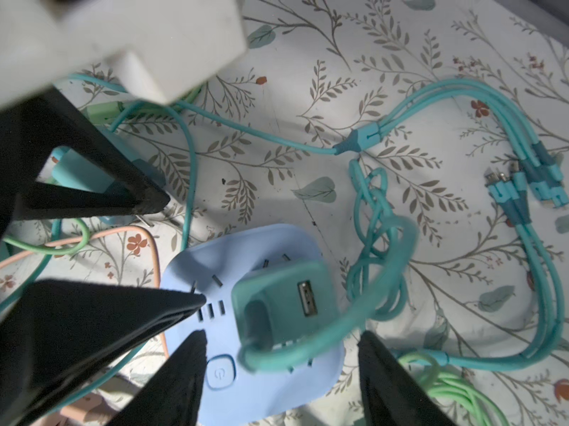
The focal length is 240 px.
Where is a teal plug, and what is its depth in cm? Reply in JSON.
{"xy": [285, 305], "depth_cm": 9.3}
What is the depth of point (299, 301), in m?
0.093
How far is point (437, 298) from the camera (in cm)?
17.3
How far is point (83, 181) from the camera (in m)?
0.135
